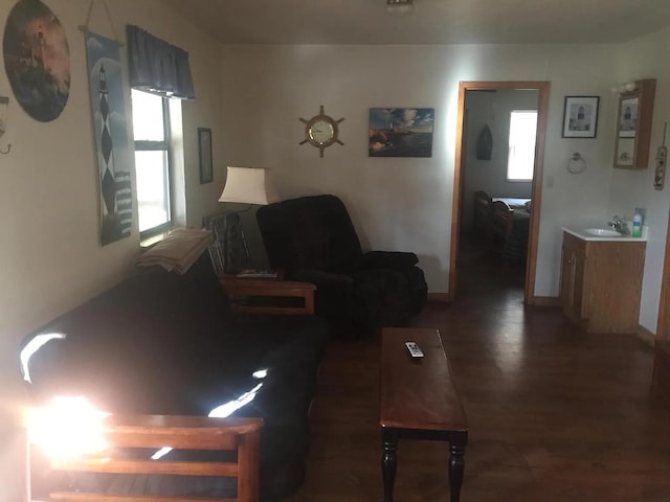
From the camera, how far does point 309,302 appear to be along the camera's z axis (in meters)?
3.40

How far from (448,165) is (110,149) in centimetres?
314

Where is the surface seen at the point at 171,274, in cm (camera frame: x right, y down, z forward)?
(-81, 12, 274)

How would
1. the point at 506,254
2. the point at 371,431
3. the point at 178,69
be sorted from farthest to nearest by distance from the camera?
the point at 506,254, the point at 178,69, the point at 371,431

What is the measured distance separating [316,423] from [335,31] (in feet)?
9.70

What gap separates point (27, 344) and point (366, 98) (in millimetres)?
3749

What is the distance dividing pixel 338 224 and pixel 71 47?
274cm

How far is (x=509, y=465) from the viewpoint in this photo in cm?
256

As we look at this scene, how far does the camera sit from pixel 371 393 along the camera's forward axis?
10.8 ft

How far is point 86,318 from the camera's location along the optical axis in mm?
2035

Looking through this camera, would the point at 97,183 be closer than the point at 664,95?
Yes

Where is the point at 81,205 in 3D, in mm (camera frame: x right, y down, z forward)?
(-1113, -200, 2430)

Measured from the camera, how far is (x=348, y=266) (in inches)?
184

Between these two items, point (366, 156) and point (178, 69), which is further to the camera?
point (366, 156)

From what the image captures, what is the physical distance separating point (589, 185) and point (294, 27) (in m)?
2.91

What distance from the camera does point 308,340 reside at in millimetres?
2979

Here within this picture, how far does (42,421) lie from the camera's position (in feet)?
5.48

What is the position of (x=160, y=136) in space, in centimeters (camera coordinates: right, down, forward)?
(-116, -77, 370)

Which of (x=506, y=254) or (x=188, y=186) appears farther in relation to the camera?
(x=506, y=254)

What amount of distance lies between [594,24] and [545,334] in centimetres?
232

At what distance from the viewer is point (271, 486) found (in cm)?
204

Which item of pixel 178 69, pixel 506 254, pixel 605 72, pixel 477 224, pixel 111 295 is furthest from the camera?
pixel 477 224

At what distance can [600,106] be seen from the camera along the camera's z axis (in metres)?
4.81
